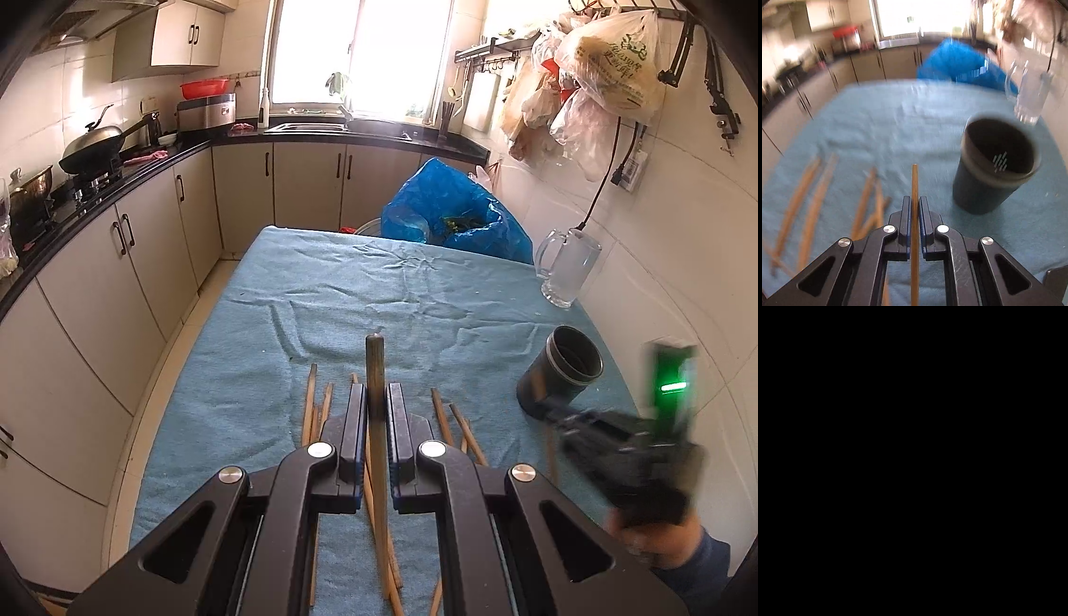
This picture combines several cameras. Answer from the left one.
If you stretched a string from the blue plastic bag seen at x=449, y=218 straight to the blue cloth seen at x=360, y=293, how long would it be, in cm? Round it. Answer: That's roughly 54cm.
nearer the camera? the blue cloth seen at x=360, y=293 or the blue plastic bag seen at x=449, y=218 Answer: The blue cloth, it seems.
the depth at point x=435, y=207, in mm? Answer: Around 800mm.
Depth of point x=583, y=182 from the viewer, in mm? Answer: About 620mm.
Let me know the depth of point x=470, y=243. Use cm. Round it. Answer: I'd estimate 65cm.
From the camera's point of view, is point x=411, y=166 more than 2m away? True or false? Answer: False.
